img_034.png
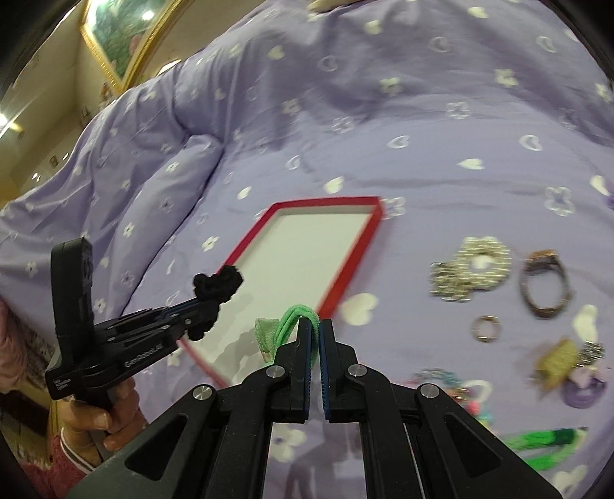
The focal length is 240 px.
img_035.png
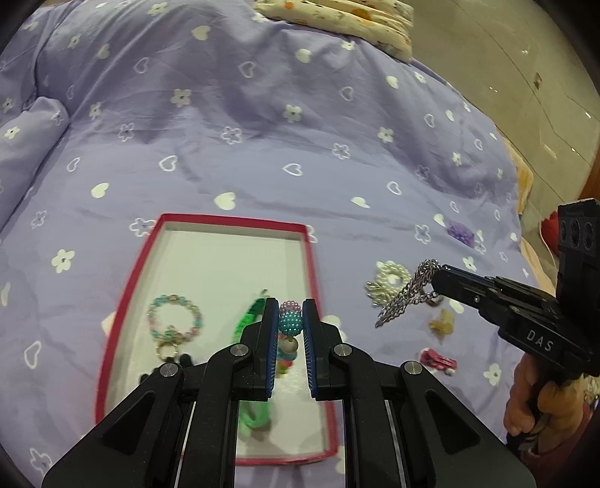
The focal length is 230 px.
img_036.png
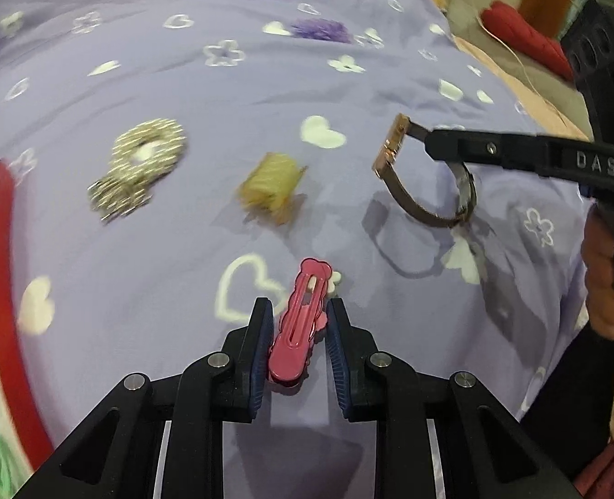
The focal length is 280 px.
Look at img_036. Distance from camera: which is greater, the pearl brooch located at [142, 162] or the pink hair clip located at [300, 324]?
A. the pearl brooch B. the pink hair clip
A

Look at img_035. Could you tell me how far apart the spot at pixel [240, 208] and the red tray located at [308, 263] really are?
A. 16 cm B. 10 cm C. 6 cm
A

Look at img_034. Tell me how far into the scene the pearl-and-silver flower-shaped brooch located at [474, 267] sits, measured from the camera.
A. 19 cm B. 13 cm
A

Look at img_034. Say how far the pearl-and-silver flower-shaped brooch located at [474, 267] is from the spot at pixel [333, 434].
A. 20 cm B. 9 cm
A

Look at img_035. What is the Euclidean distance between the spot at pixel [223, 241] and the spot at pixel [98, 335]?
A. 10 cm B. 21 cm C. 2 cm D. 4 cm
B

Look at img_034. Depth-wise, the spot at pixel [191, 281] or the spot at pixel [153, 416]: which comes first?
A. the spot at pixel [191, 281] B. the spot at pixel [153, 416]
B

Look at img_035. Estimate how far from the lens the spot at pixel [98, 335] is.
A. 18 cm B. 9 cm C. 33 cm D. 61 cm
A

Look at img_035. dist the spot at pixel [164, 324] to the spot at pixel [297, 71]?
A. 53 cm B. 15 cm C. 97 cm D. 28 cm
A

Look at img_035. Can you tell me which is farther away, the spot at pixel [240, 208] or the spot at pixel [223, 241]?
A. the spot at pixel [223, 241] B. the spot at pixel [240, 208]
B

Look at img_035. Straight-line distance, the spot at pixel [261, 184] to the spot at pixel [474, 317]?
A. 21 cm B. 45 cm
B

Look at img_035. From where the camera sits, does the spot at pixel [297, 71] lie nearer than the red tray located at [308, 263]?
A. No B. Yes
A

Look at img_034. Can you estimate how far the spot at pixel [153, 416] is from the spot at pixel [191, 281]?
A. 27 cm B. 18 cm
A

